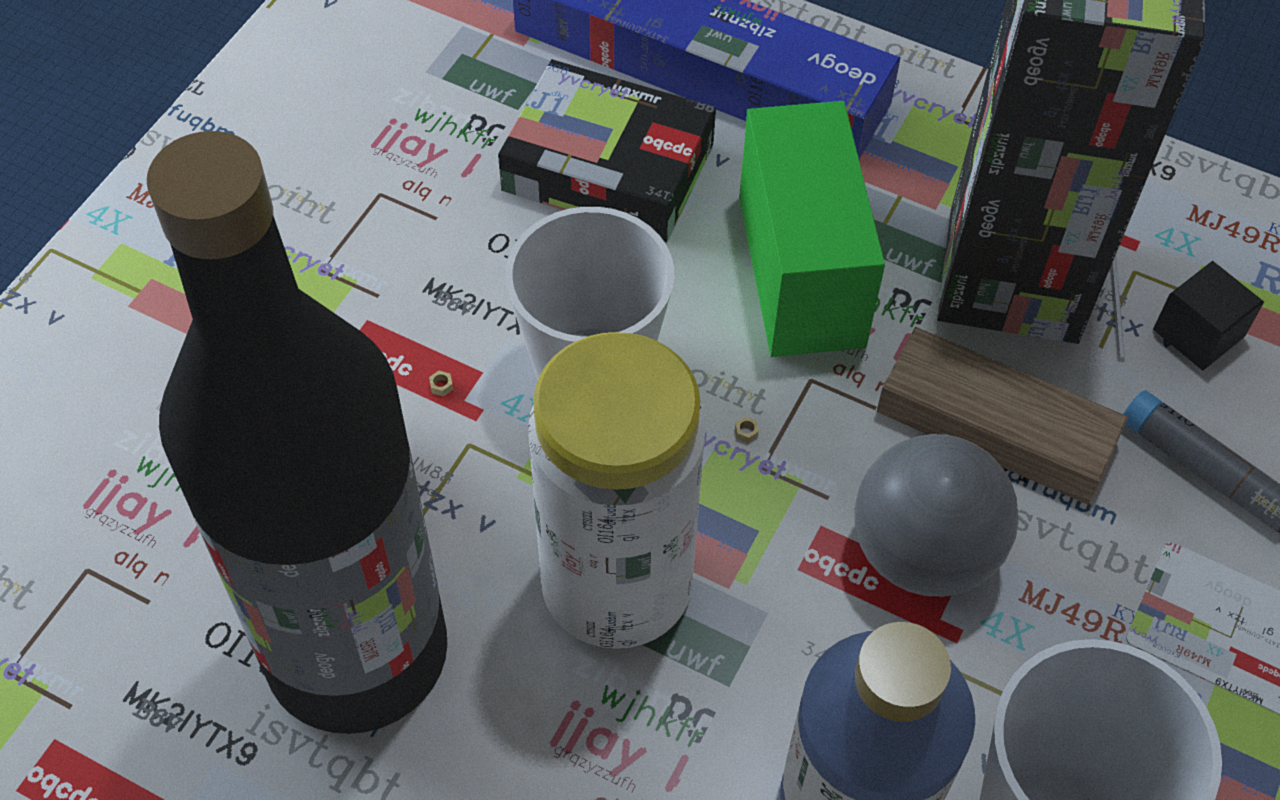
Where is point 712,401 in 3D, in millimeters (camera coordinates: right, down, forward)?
(33, 1, 760)

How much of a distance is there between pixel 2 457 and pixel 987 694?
437 mm

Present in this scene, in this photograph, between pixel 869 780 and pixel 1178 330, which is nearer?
pixel 869 780

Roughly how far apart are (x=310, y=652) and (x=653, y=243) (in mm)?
228

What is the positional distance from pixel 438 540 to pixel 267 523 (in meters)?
0.20

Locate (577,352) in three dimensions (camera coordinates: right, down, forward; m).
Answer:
(-0.022, -0.017, 0.596)

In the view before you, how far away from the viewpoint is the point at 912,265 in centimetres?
80.3

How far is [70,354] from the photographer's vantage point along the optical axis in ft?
2.53

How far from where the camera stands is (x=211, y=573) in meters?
0.71

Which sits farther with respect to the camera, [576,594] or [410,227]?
[410,227]

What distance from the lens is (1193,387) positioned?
767mm

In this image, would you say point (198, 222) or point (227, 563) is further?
point (227, 563)

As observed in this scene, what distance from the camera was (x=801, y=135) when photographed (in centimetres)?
76.1

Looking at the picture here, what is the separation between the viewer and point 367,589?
0.58 metres

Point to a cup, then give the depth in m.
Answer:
(587, 279), 0.751 m

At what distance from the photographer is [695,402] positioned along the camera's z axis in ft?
1.92

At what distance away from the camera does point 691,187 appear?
822mm

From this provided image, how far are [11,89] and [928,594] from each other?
1.38m

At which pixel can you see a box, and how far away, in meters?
(1061,157), 0.678 meters
